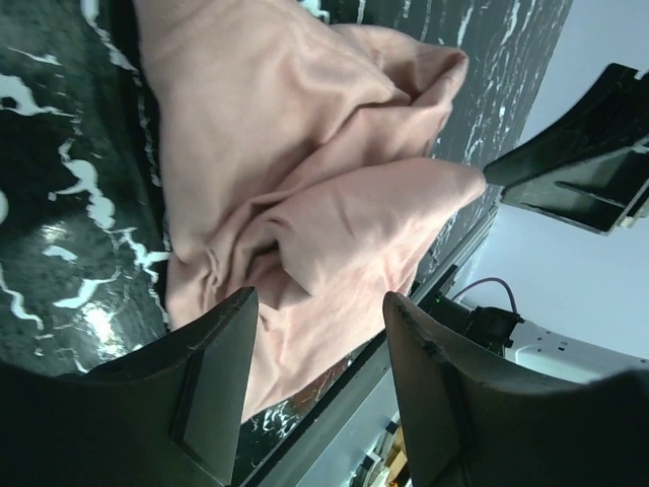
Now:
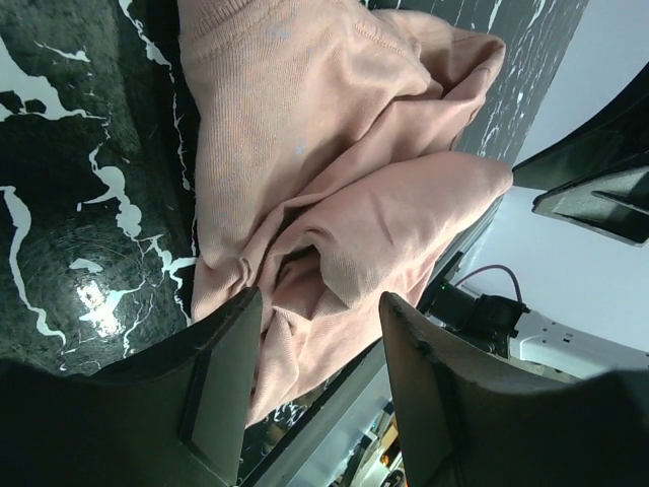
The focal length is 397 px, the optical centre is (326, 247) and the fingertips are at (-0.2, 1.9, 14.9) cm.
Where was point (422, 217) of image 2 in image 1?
[385, 213]
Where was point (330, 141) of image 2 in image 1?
[297, 145]
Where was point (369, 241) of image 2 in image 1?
[330, 233]
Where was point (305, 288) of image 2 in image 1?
[272, 280]
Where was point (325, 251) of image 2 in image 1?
[284, 241]
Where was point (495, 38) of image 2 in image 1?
[458, 50]
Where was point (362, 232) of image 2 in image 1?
[322, 225]
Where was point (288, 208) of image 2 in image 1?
[254, 204]
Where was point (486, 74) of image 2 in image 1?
[448, 83]
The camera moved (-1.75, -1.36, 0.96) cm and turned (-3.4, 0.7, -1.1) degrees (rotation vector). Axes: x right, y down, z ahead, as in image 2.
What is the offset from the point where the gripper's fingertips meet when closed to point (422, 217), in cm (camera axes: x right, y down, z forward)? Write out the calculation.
Same point in image 1: (385, 213)
Lens distortion: small
With the camera's turn undone = (385, 213) rotated by (3.4, -0.7, 1.1) degrees = (381, 190)
Parallax in x = 381 - 422 = -41 px
Pixels from centre = 381 - 326 = 55 px
Depth = (focal length · move right - pixels from centre · move ahead) / parallax = (397 · (-1.75) - 55 · 0.96) / (-41) = (-694.75 - 52.8) / (-41) = -747.55 / (-41) = 18.2 cm
Right of the camera = (x - centre x) · depth / focal length = (422 - 326) · 18.2 / 397 = 4.4 cm
Down from the camera = (y - centre y) · depth / focal length = (217 - 247) · 18.2 / 397 = -1.4 cm
From the fingertips = (right, down, depth) - fingertips = (4.4, -1.4, 18.2) - (-0.2, 1.9, 14.9) = (4.6, -3.3, 3.3) cm
Between the fingers? no
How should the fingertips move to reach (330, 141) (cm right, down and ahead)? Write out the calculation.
Same point in image 1: (297, 145)
Lens distortion: small
With the camera's turn undone = (297, 145) rotated by (3.4, -0.7, 1.1) degrees = (294, 119)
Parallax in x = 294 - 330 = -36 px
Pixels from centre = 294 - 326 = -32 px
Depth = (focal length · move right - pixels from centre · move ahead) / parallax = (397 · (-1.75) - (-32) · 0.96) / (-36) = (-694.75 - (-30.72)) / (-36) = -664.03 / (-36) = 18.4 cm
Right of the camera = (x - centre x) · depth / focal length = (330 - 326) · 18.4 / 397 = 0.2 cm
Down from the camera = (y - centre y) · depth / focal length = (141 - 247) · 18.4 / 397 = -4.9 cm
From the fingertips = (right, down, depth) - fingertips = (0.2, -4.9, 18.4) - (-0.2, 1.9, 14.9) = (0.4, -6.8, 3.5) cm
Between the fingers? no
